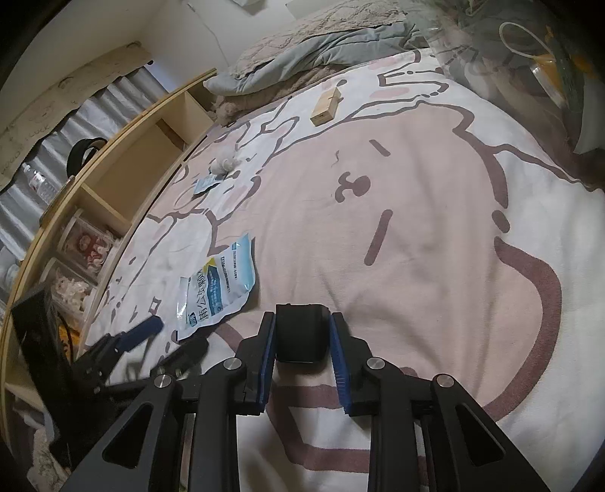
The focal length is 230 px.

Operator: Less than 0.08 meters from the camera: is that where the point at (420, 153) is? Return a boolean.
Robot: False
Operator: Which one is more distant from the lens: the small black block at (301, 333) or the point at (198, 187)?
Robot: The point at (198, 187).
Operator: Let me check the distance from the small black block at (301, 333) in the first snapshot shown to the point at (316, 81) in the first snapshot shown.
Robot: About 0.823 meters.
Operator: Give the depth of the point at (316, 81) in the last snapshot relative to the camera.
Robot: About 0.620 meters.
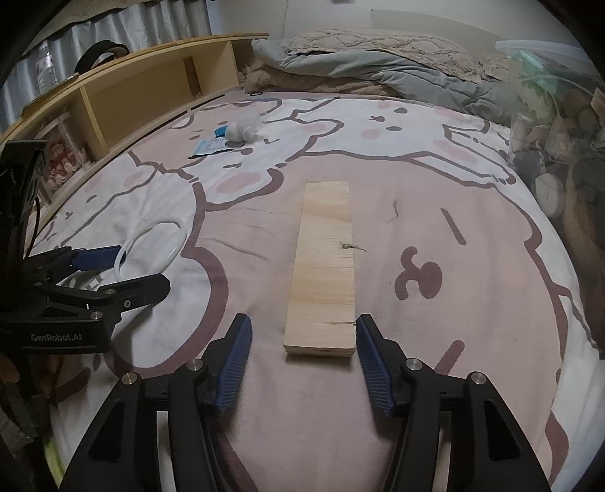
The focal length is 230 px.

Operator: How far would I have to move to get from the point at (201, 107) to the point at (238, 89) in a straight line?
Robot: About 0.262 meters.
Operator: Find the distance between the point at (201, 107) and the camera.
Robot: About 0.647 meters.
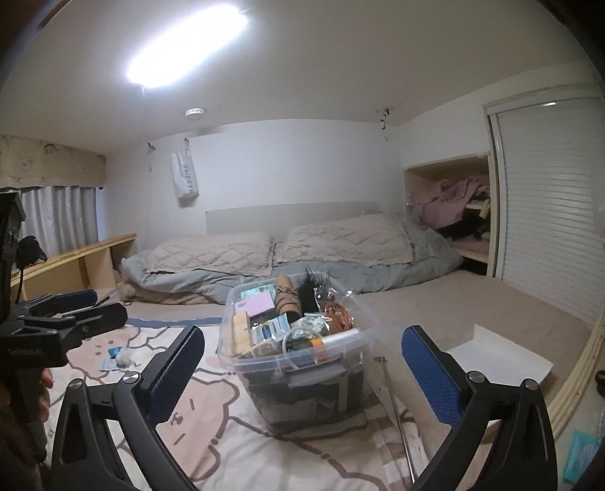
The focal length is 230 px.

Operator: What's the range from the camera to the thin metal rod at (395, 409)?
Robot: About 0.353 meters.
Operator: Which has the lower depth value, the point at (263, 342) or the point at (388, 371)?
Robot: The point at (263, 342).
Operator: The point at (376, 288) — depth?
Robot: About 1.012 meters.
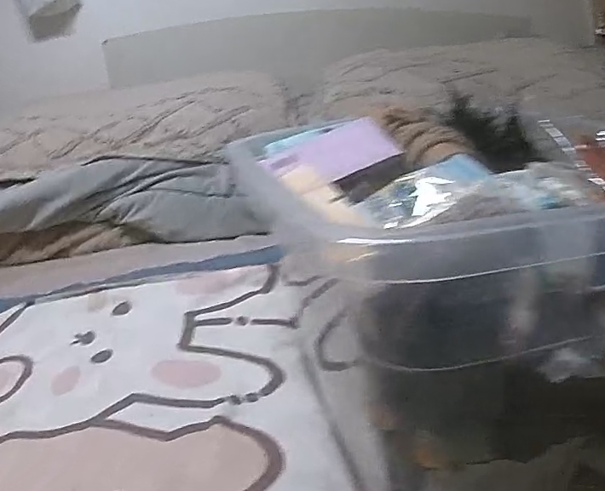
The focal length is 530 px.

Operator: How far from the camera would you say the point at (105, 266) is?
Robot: About 0.795 meters.
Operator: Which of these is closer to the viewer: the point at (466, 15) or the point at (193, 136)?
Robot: The point at (193, 136).
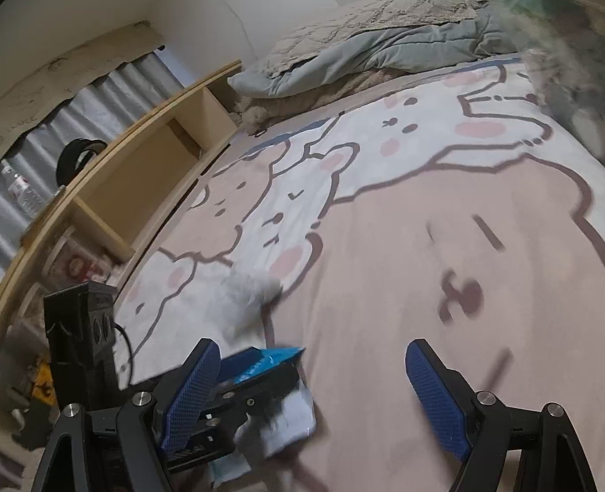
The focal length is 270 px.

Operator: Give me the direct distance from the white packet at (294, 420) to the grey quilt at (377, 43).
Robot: About 0.809 meters.
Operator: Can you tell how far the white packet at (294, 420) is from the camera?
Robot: About 0.140 meters.
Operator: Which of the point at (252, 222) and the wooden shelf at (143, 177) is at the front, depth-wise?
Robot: The point at (252, 222).
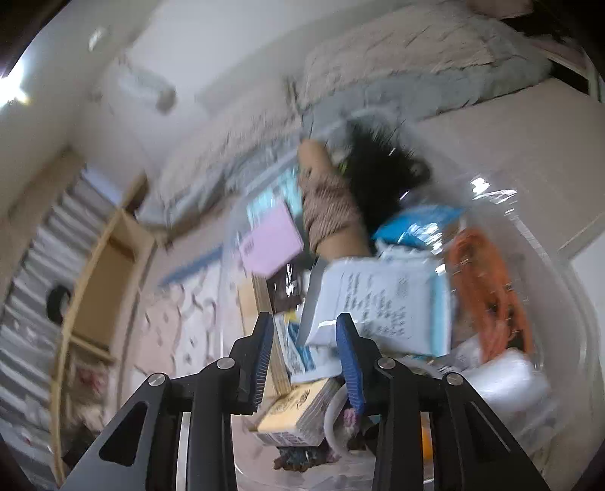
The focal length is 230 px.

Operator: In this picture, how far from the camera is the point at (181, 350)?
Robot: About 0.542 meters.
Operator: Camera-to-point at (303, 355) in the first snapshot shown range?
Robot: About 0.104 meters.
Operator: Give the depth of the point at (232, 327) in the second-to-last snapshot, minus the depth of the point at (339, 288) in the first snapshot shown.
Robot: 0.132 meters.
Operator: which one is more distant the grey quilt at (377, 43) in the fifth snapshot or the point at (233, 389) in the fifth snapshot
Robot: The grey quilt at (377, 43) in the fifth snapshot.
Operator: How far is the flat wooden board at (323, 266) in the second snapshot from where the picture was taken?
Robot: About 0.120 meters.
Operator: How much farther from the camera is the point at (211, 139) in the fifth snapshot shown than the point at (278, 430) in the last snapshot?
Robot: 1.006 meters.
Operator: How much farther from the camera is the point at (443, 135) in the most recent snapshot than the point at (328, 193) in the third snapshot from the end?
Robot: 0.136 meters.
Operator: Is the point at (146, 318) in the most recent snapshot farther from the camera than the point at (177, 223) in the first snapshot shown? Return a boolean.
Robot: True
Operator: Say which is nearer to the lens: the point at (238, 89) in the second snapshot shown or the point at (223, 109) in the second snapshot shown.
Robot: The point at (223, 109) in the second snapshot shown.
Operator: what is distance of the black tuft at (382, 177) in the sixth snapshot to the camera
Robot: About 0.199 meters.
